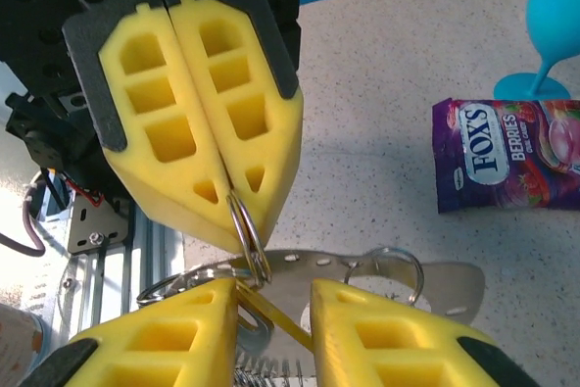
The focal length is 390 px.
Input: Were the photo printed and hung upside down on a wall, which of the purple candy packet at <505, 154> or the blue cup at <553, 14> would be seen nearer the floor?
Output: the blue cup
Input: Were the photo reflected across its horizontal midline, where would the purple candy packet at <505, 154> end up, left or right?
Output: right
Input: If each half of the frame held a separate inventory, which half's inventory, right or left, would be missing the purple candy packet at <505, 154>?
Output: left
